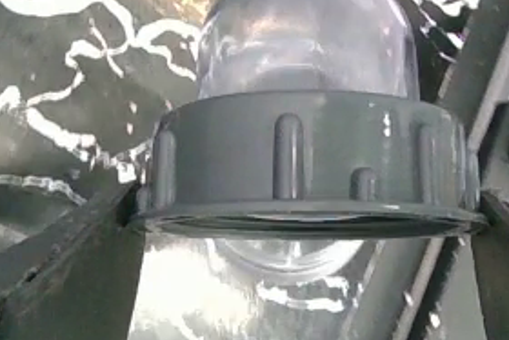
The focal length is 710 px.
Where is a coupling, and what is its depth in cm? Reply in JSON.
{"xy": [311, 162], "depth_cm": 10.8}
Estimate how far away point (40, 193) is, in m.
0.25
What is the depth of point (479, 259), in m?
0.14
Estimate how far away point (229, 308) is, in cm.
28.3
